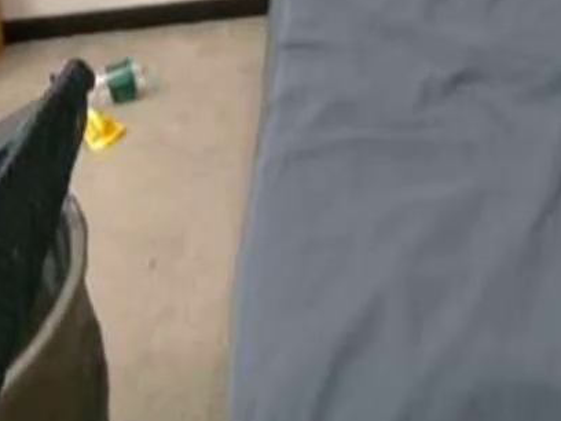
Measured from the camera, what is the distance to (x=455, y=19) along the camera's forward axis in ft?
2.135

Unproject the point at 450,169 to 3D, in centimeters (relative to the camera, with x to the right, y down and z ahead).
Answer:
(11.4, -2.1, 44.2)

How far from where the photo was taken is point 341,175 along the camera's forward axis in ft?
1.475

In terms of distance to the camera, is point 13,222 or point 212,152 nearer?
point 13,222

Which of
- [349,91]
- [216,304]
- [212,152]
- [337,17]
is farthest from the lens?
[212,152]

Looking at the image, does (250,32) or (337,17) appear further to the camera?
(250,32)

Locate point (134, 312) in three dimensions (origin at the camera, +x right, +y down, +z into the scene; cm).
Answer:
(-18.7, 9.7, 90.3)

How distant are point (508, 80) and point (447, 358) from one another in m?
0.279

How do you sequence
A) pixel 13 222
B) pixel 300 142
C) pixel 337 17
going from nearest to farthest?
pixel 13 222
pixel 300 142
pixel 337 17

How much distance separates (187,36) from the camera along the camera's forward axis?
167.9cm

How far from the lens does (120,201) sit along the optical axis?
3.651 feet

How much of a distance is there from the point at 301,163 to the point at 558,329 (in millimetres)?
199

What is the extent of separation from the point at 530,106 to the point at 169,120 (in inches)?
36.01

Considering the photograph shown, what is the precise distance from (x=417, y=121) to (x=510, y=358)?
0.209 metres

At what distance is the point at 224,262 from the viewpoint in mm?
970

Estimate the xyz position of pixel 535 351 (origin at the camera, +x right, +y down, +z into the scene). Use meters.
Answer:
(0.121, 0.050, 0.317)

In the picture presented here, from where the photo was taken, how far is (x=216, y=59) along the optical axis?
1536 mm

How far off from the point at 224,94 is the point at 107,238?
44.7 centimetres

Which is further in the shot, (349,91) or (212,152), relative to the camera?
(212,152)

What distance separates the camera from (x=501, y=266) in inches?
14.33

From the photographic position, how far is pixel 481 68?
0.561m

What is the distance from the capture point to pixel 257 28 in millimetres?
1677

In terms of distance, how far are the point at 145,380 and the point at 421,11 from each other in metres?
0.446
